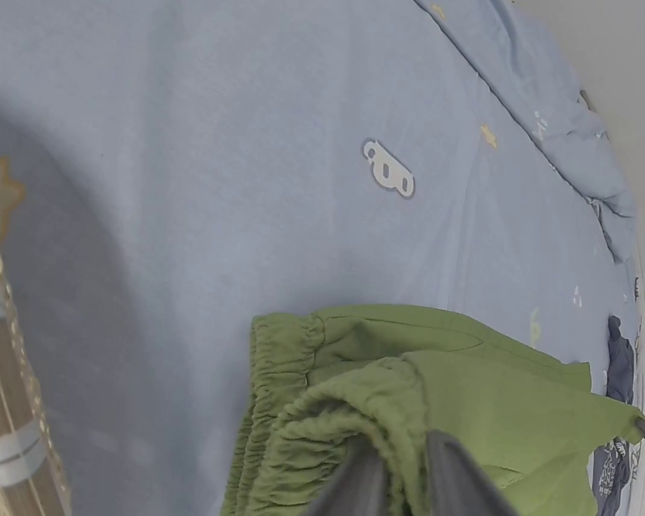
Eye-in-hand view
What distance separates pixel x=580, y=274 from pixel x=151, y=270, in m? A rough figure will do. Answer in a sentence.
The actual distance between pixel x=580, y=274 and pixel x=151, y=270 is close to 0.59m.
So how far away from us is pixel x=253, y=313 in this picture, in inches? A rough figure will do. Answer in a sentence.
The camera is separated from pixel x=253, y=313 by 6in.
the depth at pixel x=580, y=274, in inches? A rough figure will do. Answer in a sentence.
From where the picture was taken, pixel x=580, y=274 is about 16in away.
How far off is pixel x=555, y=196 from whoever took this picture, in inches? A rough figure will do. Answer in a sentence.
The distance between the lens and pixel x=555, y=196 is 16in.
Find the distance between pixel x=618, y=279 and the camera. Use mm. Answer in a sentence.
From where the picture was taken, pixel x=618, y=279 is about 624mm away.
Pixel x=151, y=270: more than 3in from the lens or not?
yes
